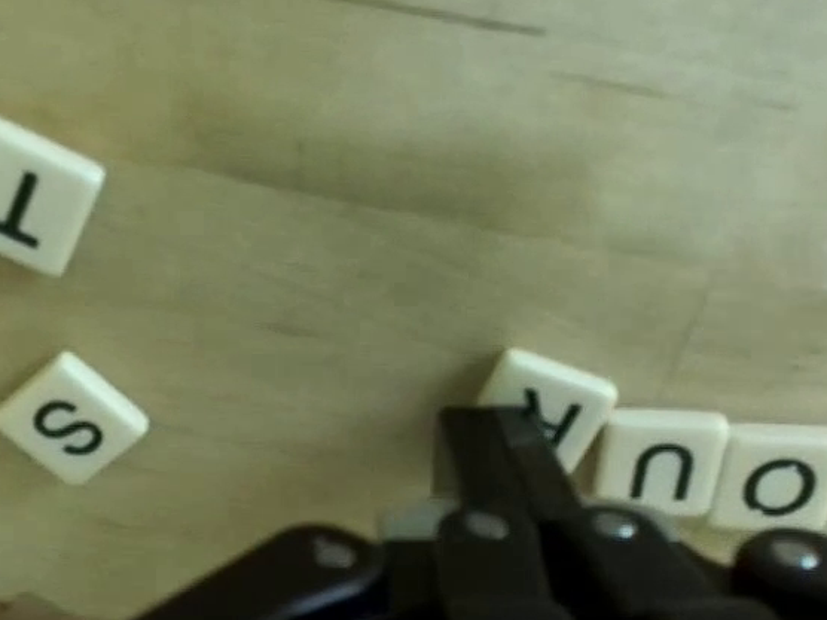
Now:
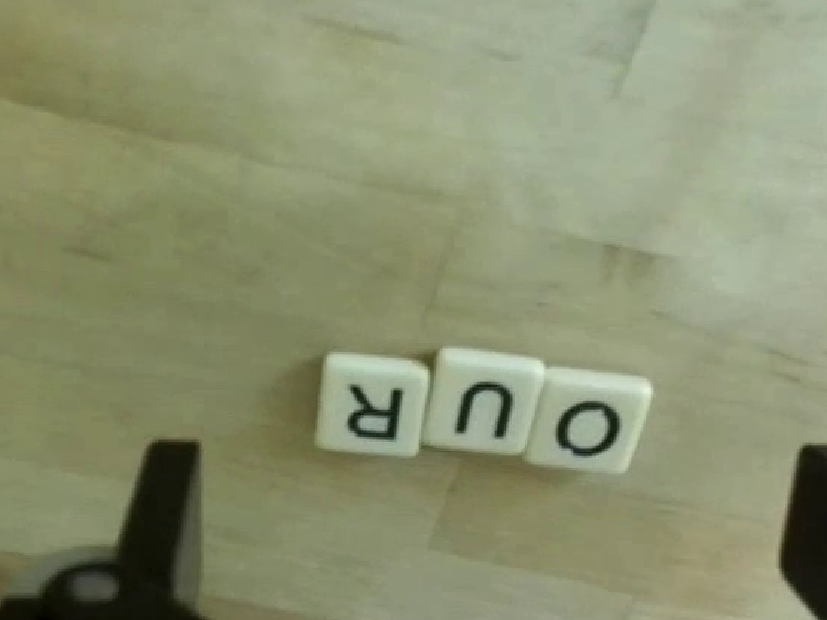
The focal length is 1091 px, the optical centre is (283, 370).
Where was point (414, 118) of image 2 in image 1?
[669, 176]
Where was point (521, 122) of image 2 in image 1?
[792, 177]
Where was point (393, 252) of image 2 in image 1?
[633, 319]
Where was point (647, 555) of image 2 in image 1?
out of view
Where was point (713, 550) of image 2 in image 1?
out of view
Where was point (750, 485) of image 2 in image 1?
out of view
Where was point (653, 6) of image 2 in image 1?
out of view
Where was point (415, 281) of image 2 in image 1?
[655, 349]
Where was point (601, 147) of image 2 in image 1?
out of view
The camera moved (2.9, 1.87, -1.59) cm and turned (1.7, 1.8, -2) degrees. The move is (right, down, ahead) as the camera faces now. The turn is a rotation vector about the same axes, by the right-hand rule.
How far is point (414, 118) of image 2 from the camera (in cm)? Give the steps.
Same point in image 1: (669, 176)
Lens distortion: small
With the camera's turn undone = (669, 176) rotated by (-1.7, -1.8, 2) degrees = (635, 224)
Parallax in x = 635 - 414 = 221 px
Pixels from centre = 635 - 283 = 352 px
Depth = (focal length * move right - pixels from centre * move ahead) / parallax = (1091 * 2.9 - 352 * (-1.59)) / 221 = (3163.9 - (-559.68)) / 221 = 3723.58 / 221 = 16.8 cm
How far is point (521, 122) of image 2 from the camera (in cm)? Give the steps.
Same point in image 1: (792, 177)
Lens distortion: small
With the camera's turn undone = (792, 177) rotated by (-1.7, -1.8, 2) degrees = (754, 230)
Parallax in x = 754 - 521 = 233 px
Pixels from centre = 754 - 283 = 471 px
Depth = (focal length * move right - pixels from centre * move ahead) / parallax = (1091 * 2.9 - 471 * (-1.59)) / 233 = (3163.9 - (-748.89)) / 233 = 3912.79 / 233 = 16.8 cm
